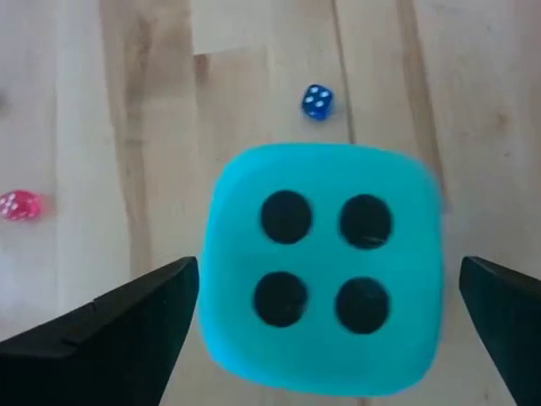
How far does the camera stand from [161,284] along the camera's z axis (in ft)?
0.283

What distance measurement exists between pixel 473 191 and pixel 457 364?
3.43 inches

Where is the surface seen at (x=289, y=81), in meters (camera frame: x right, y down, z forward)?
(0.011, -0.069, 0.208)

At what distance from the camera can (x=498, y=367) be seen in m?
0.086

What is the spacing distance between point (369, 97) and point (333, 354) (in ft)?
0.476

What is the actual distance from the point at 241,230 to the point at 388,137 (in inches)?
4.68

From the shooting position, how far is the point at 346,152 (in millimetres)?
108

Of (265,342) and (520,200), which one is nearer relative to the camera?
(265,342)

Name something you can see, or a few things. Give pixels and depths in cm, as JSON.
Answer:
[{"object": "teal die", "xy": [322, 271], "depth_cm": 10.4}]

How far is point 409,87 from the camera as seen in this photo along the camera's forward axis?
0.195 metres

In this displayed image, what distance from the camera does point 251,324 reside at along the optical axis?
4.14 inches

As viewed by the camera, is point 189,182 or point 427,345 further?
point 189,182

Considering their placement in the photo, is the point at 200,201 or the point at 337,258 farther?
the point at 200,201

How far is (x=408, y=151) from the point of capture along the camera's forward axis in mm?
190

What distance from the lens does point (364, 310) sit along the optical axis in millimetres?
100

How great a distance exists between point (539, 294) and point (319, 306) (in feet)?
0.175

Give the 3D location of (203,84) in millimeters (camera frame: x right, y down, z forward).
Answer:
(-39, -69, 217)

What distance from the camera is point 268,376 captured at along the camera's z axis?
103 millimetres
